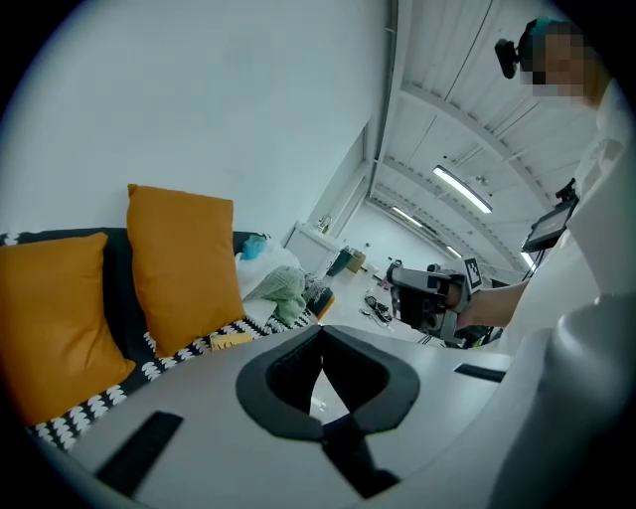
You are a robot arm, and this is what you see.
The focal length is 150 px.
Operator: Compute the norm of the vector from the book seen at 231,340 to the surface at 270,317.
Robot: Approximately 8.5 inches
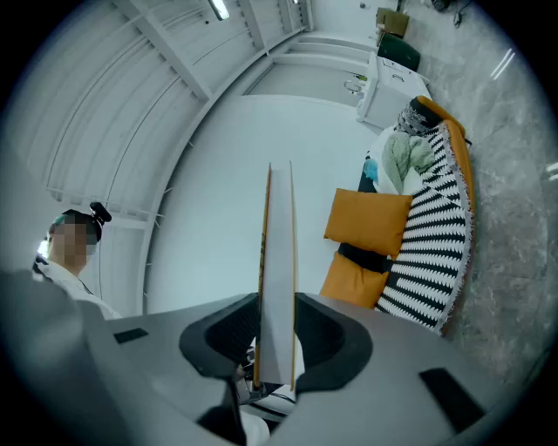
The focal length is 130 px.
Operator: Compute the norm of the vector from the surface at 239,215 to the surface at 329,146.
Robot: Approximately 37.3 inches
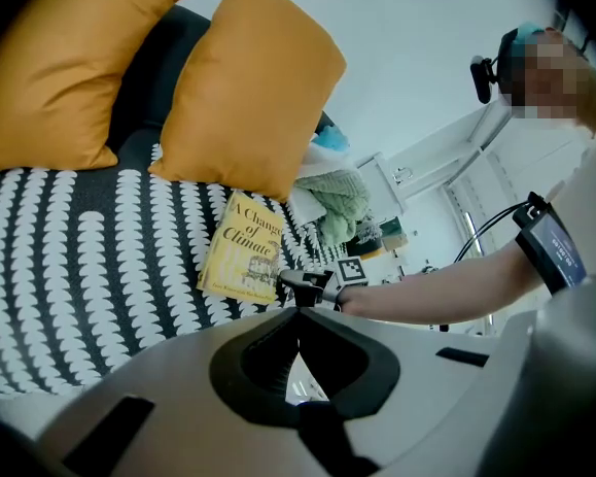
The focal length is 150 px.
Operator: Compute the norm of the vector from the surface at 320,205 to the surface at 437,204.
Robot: Approximately 168.0 inches
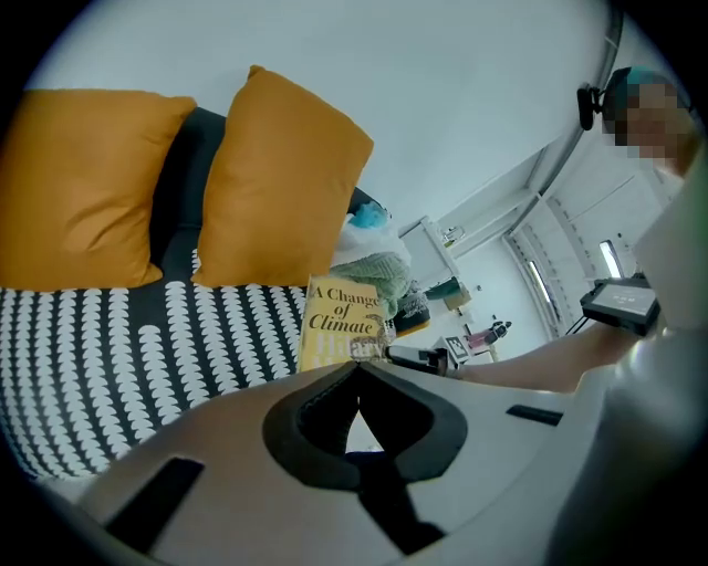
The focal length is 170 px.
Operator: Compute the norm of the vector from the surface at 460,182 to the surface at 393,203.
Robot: Approximately 19.3 inches
